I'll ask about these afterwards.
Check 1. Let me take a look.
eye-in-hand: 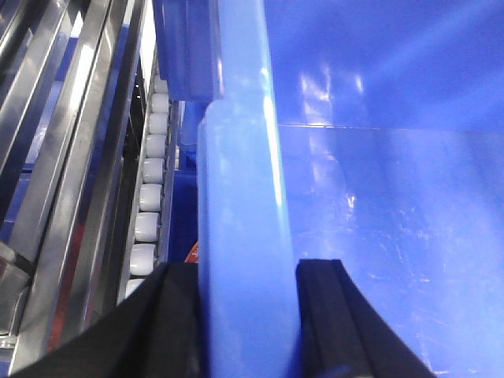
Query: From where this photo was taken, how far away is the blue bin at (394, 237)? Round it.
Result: It's roughly 29 cm from the lens.
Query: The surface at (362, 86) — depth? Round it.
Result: The depth is 29 cm.
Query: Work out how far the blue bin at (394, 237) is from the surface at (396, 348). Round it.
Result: That's roughly 24 cm.
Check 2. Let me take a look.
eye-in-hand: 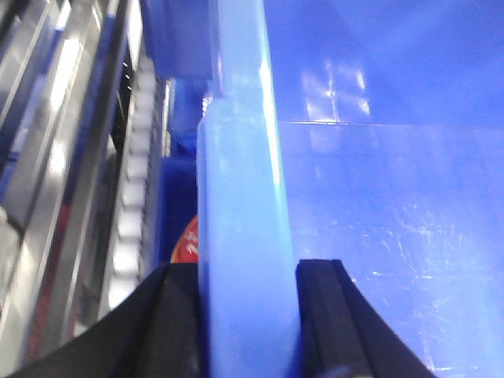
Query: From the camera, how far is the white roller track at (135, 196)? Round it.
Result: Estimated at 44 cm.
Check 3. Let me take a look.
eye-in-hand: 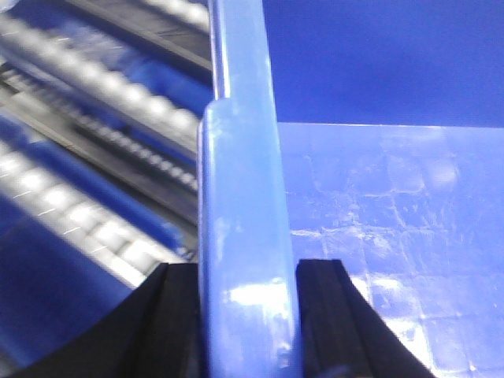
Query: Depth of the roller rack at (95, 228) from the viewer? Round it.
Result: Maybe 39 cm.
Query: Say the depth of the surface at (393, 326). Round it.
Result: The surface at (393, 326) sits about 26 cm away.
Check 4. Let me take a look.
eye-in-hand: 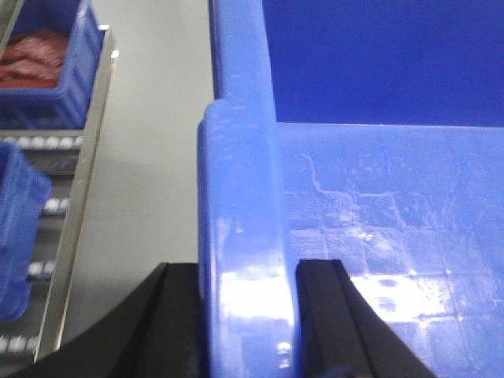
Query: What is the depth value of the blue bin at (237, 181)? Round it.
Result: The depth is 11 cm.
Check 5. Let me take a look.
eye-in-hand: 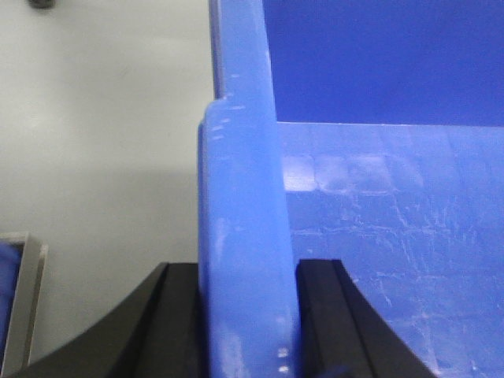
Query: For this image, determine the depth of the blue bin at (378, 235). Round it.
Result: About 30 cm.
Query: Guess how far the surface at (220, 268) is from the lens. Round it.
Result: Somewhere near 9 cm.
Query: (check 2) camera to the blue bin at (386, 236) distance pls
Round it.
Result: I'd say 29 cm.
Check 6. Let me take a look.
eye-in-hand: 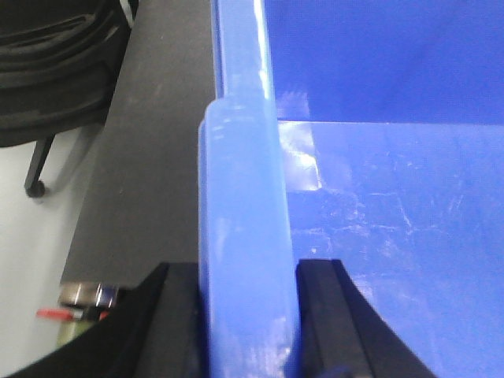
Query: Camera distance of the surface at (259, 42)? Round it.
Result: Around 12 cm.
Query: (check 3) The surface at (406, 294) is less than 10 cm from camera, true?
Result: No
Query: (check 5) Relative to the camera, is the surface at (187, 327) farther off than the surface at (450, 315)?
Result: No
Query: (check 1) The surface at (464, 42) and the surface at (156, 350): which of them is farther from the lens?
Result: The farther one is the surface at (464, 42).
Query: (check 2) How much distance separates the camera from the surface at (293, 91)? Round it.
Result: Estimated at 30 cm.
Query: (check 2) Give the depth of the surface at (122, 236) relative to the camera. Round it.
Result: I'd say 41 cm.
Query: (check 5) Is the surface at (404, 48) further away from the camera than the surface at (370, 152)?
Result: No
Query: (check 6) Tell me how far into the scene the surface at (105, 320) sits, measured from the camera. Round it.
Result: The surface at (105, 320) sits about 8 cm away.
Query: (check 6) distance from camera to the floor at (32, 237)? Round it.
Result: It's 145 cm away.
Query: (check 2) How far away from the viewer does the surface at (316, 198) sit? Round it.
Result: 30 cm from the camera.
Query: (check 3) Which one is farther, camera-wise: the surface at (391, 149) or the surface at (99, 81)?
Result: The surface at (99, 81), by depth.
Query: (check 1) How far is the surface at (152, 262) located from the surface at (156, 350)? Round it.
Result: The distance is about 34 cm.
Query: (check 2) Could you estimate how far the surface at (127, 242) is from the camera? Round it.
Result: I'd say 41 cm.
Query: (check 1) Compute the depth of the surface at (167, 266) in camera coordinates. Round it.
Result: I'd say 10 cm.
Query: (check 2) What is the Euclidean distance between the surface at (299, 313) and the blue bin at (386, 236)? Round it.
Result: I'd say 23 cm.
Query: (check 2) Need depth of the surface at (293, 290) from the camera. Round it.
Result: It's about 9 cm away.
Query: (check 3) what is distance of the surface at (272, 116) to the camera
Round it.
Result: It's 11 cm away.
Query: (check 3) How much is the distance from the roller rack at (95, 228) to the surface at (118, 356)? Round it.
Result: That's roughly 35 cm.
